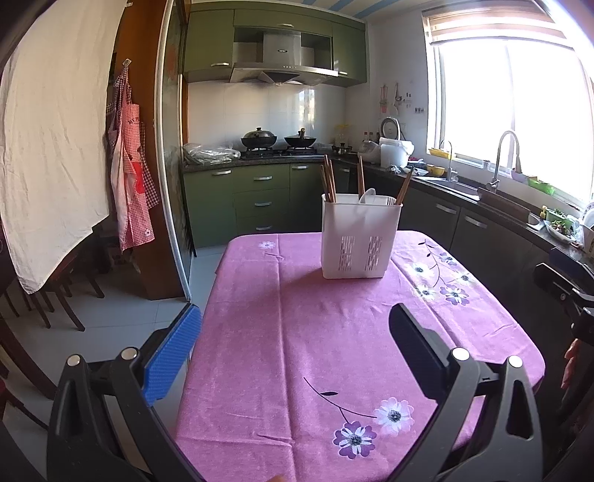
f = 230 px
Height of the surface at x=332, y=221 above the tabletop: 12.5 cm
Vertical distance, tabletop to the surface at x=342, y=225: 11.7 cm
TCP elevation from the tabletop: 17.7 cm
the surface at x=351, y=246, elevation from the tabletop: 7.5 cm
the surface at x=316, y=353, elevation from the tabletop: 0.0 cm
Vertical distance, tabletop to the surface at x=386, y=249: 7.0 cm
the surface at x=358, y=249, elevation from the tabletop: 7.0 cm
